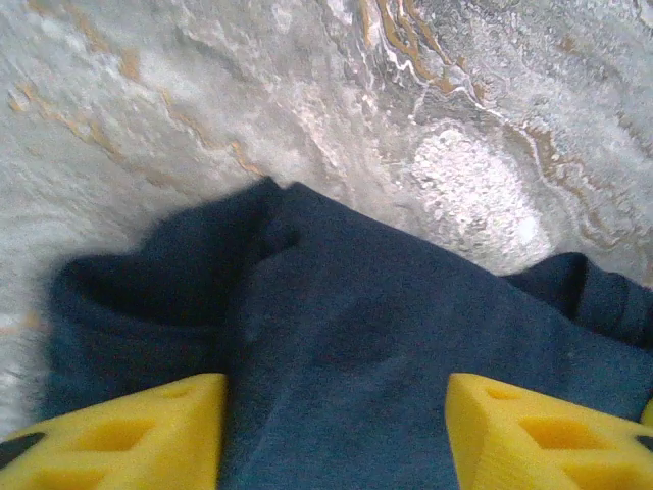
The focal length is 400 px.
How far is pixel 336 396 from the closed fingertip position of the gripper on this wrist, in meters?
0.023

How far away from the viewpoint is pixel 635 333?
17.7 cm

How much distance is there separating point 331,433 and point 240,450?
1.02 inches

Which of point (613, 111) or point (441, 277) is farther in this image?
point (613, 111)

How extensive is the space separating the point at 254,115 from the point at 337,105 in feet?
0.085

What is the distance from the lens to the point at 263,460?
0.111 m

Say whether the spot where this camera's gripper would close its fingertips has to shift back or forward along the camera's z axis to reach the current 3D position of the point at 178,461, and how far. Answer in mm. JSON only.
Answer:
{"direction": "back", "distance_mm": 25}

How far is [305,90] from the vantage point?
0.117 m

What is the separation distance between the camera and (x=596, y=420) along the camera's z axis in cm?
6.7

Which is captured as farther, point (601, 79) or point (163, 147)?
point (601, 79)

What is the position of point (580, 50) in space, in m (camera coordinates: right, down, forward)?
(0.100, -0.079, 0.160)

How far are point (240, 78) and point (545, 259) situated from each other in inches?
5.64

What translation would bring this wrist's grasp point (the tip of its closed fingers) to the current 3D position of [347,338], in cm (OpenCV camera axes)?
(0.3, -0.8, 2.2)

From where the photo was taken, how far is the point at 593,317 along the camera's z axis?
0.173 metres

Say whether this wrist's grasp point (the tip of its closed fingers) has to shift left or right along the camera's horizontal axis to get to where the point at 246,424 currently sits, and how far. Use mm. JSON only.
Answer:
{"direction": "left", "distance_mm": 24}

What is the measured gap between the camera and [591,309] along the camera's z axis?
17.2 centimetres

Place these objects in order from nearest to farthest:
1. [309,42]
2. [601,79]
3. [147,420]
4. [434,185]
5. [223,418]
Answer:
1. [147,420]
2. [223,418]
3. [309,42]
4. [434,185]
5. [601,79]

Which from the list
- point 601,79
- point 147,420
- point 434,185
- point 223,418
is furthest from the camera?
point 601,79

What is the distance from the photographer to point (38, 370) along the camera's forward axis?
101mm

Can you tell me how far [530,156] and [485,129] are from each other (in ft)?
0.087

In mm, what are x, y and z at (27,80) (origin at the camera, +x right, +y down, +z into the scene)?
(-70, -38, 91)

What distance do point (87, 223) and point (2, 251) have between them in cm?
1.9

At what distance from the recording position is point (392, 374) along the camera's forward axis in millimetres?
122

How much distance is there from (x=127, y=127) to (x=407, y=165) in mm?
85

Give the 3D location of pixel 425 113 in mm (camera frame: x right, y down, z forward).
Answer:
(32, -45, 135)

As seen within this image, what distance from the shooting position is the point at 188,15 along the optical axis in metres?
0.102

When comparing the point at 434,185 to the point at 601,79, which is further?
the point at 601,79
